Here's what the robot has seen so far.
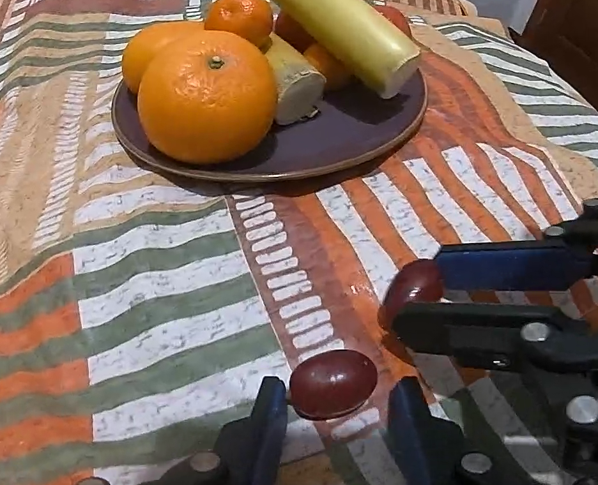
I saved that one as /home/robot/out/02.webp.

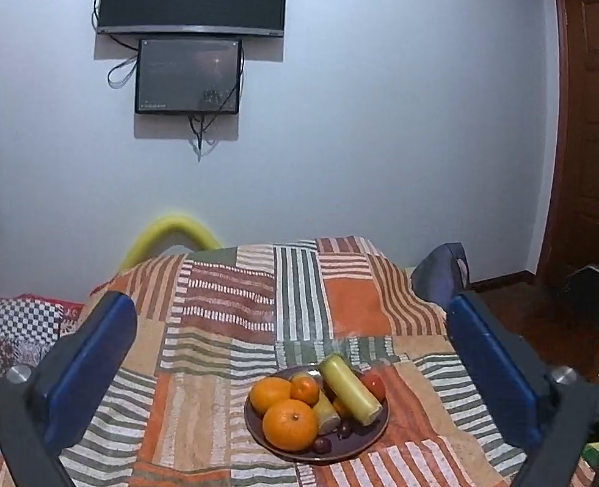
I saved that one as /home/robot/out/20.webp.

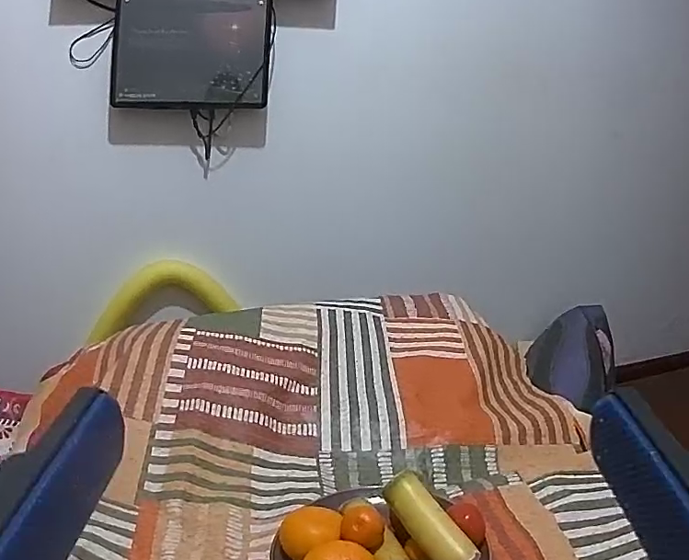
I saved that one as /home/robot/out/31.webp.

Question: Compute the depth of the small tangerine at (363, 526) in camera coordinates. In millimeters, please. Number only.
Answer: 431

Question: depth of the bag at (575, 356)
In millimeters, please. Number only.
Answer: 1564

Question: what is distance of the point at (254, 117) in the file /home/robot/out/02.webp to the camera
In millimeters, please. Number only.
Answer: 163

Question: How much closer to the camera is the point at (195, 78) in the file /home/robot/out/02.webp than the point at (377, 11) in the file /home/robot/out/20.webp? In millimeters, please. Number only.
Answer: 1216

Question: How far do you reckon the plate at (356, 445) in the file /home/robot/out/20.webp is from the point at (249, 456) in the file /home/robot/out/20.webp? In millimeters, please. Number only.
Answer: 127

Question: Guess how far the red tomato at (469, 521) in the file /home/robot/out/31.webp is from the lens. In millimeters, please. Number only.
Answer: 452

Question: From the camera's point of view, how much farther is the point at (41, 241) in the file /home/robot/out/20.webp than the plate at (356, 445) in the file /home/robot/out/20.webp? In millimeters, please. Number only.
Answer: 887

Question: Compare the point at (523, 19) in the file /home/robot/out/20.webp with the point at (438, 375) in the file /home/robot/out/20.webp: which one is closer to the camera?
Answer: point at (438, 375) in the file /home/robot/out/20.webp

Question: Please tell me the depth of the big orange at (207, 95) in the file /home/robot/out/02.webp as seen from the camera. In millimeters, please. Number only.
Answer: 150

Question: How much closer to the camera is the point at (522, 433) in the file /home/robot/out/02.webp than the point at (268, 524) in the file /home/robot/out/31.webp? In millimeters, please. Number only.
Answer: 413

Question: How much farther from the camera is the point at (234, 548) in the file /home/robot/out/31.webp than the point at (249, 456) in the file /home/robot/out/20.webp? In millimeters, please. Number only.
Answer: 79

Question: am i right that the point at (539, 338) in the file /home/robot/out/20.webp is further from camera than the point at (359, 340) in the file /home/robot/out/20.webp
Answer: Yep

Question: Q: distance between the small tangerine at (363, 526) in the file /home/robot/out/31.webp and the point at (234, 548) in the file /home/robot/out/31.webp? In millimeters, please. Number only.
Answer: 133

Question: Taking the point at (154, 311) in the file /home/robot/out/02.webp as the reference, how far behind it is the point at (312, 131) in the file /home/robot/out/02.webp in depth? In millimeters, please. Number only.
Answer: 72

